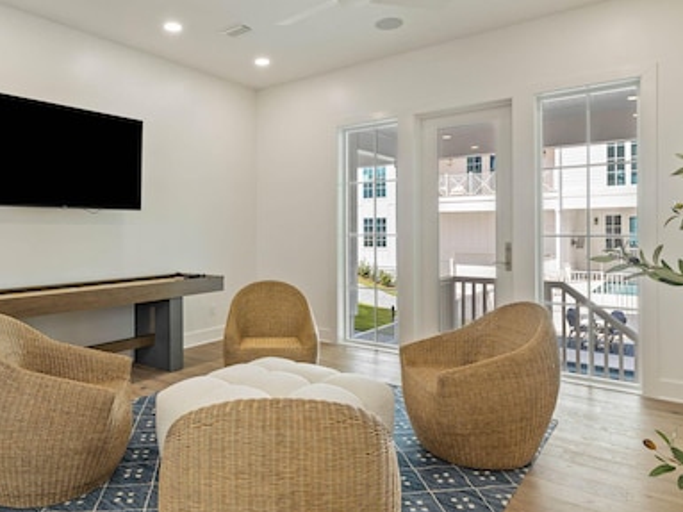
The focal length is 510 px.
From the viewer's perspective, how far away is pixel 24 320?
11.2 ft

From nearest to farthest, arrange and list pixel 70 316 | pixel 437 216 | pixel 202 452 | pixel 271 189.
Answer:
pixel 202 452
pixel 70 316
pixel 437 216
pixel 271 189

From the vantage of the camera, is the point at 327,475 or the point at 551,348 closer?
the point at 327,475

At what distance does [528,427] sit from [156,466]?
1842 millimetres

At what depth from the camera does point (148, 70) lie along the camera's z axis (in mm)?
4596

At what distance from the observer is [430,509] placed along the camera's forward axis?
91.3 inches

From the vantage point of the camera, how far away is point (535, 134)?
14.3 feet

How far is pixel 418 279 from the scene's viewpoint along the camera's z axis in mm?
4946

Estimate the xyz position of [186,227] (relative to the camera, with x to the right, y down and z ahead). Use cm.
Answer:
(-160, -29, 504)

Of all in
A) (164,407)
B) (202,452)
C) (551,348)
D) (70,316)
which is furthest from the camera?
(70,316)

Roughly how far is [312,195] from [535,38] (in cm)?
246

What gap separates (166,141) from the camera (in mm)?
4799

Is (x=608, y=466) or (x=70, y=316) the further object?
(x=70, y=316)

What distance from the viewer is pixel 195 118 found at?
5.10 meters

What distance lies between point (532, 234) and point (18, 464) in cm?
386

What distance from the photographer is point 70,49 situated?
12.9 ft

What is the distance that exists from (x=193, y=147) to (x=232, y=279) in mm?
1516

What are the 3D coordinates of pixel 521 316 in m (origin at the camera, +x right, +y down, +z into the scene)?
(0.97, 0.33, 3.04)

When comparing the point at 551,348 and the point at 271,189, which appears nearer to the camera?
the point at 551,348

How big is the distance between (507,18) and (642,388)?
2.97 metres

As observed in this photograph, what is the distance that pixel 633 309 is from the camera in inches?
167

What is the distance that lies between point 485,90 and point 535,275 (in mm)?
1610

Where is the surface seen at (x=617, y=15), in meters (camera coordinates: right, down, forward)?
(1.99, -1.78, 4.02)
